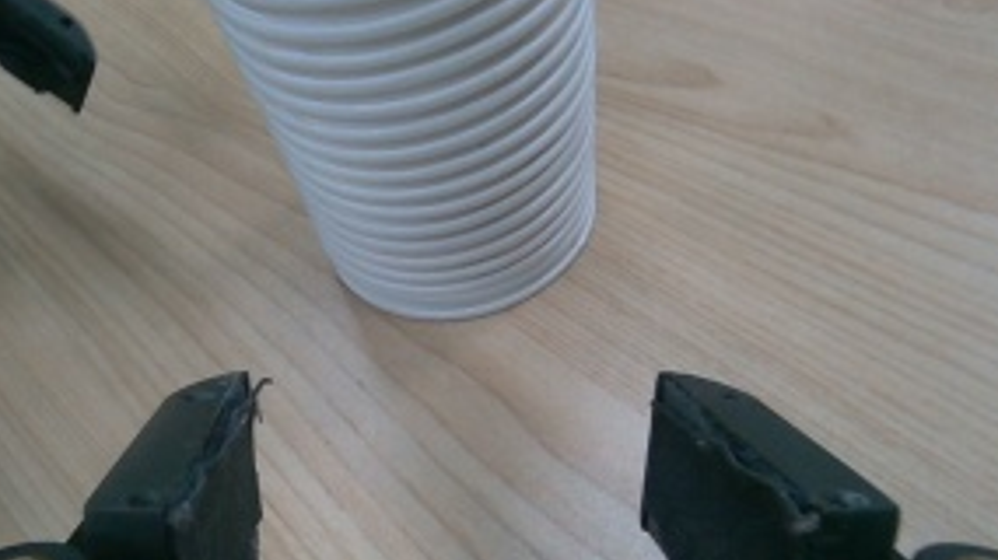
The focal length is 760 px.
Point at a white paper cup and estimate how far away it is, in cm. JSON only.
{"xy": [414, 68], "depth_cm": 12.6}
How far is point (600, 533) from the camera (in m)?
0.155
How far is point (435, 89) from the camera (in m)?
0.130
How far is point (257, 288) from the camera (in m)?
0.210
